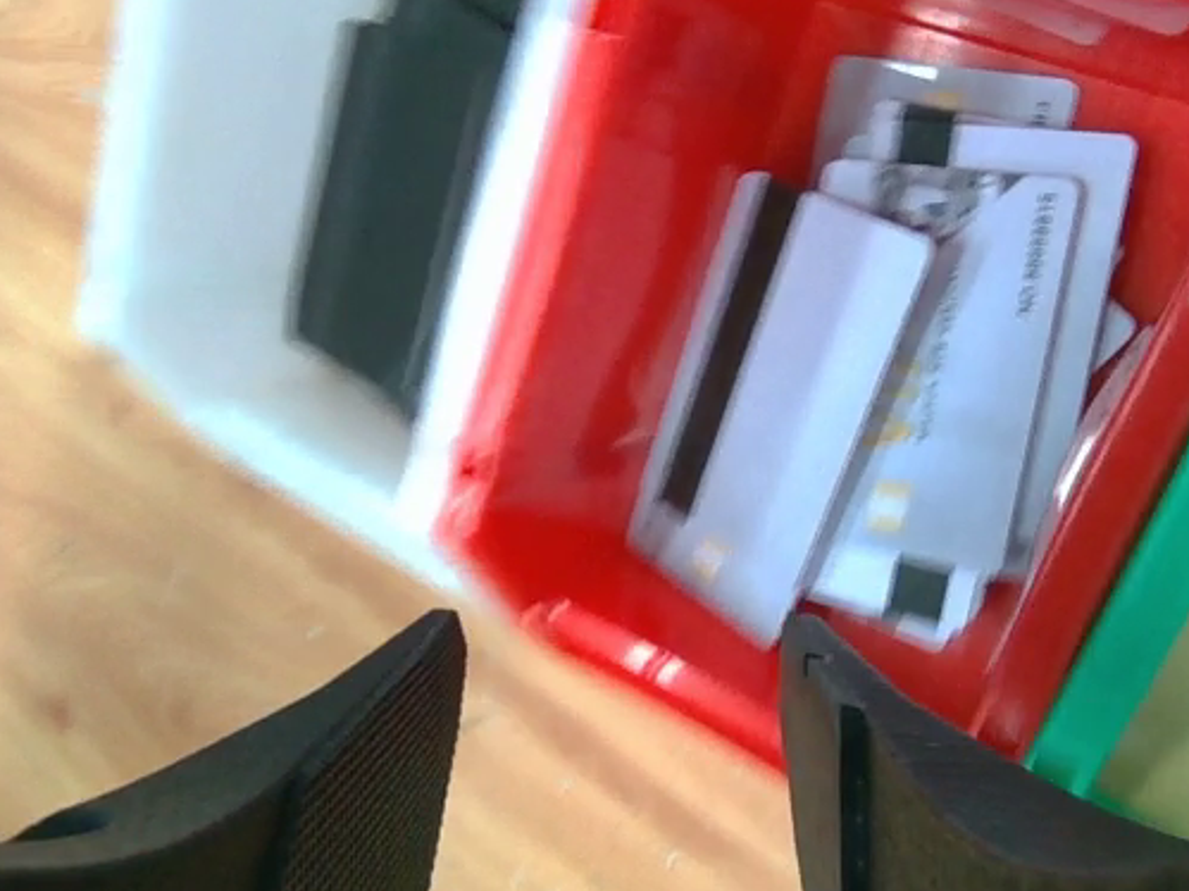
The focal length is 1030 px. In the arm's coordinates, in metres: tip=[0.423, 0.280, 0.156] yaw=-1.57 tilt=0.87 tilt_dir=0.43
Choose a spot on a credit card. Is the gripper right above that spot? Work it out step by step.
Credit card: pixel (816, 275)
Where the gripper would land: (836, 552)
Gap right in the image: about -0.004 m
Gap up in the image: about 0.064 m
Image right, in the arm's axes = (cos(yaw), sin(yaw)) = (cos(-1.57), sin(-1.57)) = (0.001, -1.000)
Image up, in the arm's axes = (-sin(yaw), cos(yaw)) = (1.000, 0.001)
Move = gap right * image right + gap up * image up = -0.004 * (0.001, -1.000) + 0.064 * (1.000, 0.001) = (0.064, 0.004) m
Goal = tip + move = (0.423, 0.280) + (0.064, 0.004) = (0.487, 0.284) m
Length of the move = sqrt(0.064^2 + 0.004^2) = 0.064 m
Lined up (within 0.02 m)? 0.064 >= 0.02, so no
